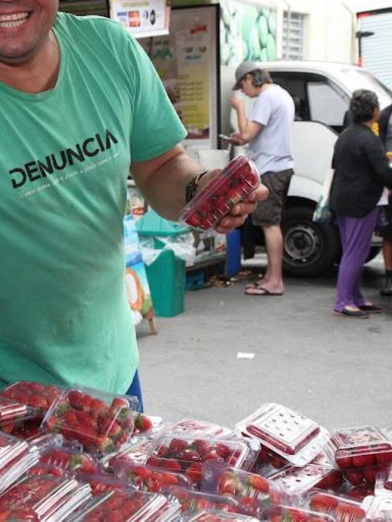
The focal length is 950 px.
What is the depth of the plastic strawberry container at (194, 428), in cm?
230.5
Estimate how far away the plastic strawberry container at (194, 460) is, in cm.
214.8
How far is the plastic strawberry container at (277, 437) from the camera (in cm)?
230.1
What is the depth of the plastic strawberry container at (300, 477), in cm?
217.2
